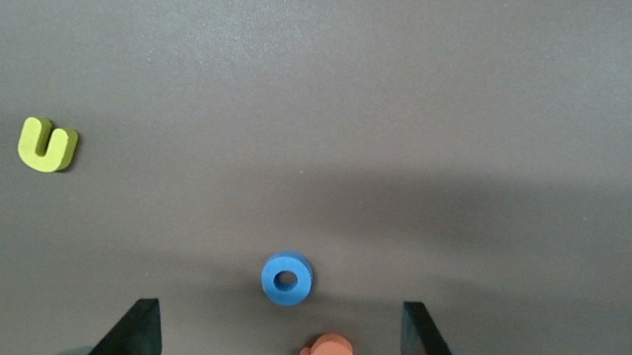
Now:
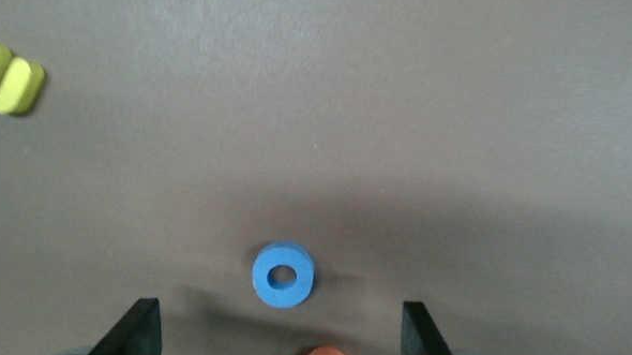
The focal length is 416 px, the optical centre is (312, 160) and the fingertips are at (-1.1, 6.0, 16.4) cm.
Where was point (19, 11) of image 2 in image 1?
[54, 89]
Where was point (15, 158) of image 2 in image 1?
[63, 206]
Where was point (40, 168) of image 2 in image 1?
[83, 212]
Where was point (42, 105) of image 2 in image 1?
[80, 162]
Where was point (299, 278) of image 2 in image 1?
[300, 280]
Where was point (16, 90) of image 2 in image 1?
[59, 153]
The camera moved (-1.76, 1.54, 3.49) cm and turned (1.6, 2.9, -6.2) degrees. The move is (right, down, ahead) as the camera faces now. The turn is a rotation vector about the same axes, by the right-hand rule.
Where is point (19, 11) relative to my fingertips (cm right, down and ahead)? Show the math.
In image 1: (54, 89)
Lens distortion: small
Corrected for the turn = (54, 89) rotated by (-1.6, -2.9, 6.2) degrees = (34, 69)
Parallax in y = 69 - 11 = 58 px
Pixels from centre = 69 - 160 = -91 px
Depth = (focal length · move down - pixels from centre · move ahead) / parallax = (416 · 1.54 - (-91) · 3.49) / 58 = (640.64 - (-317.59)) / 58 = 958.23 / 58 = 16.5 cm
Right of the camera ≈ -11.8 cm
Down from the camera ≈ -6.0 cm
Offset = (right, down, depth) - fingertips = (-11.8, -6.0, 16.5) - (-1.1, 6.0, 16.4) = (-10.7, -12.0, 0.1) cm
Between the fingers? no
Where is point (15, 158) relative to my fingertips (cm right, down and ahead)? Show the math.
In image 1: (63, 206)
Lens distortion: small
Corrected for the turn = (63, 206) rotated by (-1.6, -2.9, 6.2) degrees = (28, 190)
Parallax in y = 190 - 158 = 32 px
Pixels from centre = 190 - 160 = 30 px
Depth = (focal length · move down - pixels from centre · move ahead) / parallax = (416 · 1.54 - 30 · 3.49) / 32 = (640.64 - 104.7) / 32 = 535.94 / 32 = 16.7 cm
Right of the camera = (x - centre x) · depth / focal length = (15 - 312) · 16.7 / 416 = -11.9 cm
Down from the camera = (y - centre y) · depth / focal length = (158 - 160) · 16.7 / 416 = -0.1 cm
Offset = (right, down, depth) - fingertips = (-11.9, -0.1, 16.7) - (-1.1, 6.0, 16.4) = (-10.8, -6.1, 0.3) cm
Between the fingers? no
